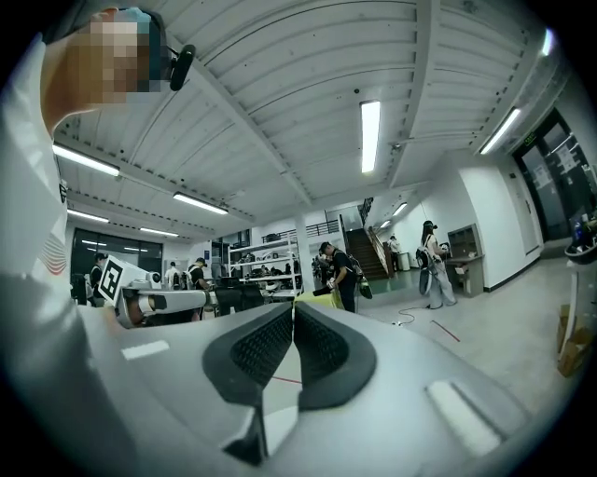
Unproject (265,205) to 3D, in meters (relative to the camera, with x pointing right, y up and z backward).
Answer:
(-0.892, 0.838, -3.860)

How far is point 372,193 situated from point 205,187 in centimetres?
397.3

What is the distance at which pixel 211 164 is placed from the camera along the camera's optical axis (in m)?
2.042

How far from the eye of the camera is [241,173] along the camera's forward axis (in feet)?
8.024

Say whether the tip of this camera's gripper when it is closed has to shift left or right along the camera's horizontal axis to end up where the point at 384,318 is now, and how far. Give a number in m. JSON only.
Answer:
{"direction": "right", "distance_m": 1.680}

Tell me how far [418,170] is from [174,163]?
5085 mm

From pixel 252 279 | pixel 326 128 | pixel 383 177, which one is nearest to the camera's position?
pixel 326 128

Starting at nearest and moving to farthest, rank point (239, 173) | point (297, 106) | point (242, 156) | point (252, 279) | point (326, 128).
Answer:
1. point (297, 106)
2. point (326, 128)
3. point (242, 156)
4. point (239, 173)
5. point (252, 279)

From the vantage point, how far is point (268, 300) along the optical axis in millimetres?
3173

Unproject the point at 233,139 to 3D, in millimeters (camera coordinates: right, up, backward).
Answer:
(-907, 1374, -1690)

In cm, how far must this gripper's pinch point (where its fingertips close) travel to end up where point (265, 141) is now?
213.6

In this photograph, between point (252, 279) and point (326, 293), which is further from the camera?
point (252, 279)

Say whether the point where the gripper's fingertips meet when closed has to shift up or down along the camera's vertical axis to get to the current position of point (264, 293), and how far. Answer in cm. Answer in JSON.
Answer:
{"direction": "down", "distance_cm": 142.3}

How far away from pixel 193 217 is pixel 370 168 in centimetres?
474.3

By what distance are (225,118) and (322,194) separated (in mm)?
2807

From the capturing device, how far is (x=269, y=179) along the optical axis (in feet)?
8.975

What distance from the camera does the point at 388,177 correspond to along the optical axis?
295.5 cm

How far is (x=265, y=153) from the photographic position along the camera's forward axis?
184.0 centimetres

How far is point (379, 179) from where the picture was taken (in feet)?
10.292

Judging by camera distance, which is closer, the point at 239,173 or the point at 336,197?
the point at 239,173

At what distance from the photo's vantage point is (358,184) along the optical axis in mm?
3348

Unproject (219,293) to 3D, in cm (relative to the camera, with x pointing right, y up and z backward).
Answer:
(-136.2, -102.0, -220.1)

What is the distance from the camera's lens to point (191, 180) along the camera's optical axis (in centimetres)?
227.9

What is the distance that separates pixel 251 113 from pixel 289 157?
1.008 metres

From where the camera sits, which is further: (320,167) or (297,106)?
(320,167)

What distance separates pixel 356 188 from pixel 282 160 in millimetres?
2244

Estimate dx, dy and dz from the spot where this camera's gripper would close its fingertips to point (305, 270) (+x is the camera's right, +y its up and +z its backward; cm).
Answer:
(22.7, -88.5, -354.7)
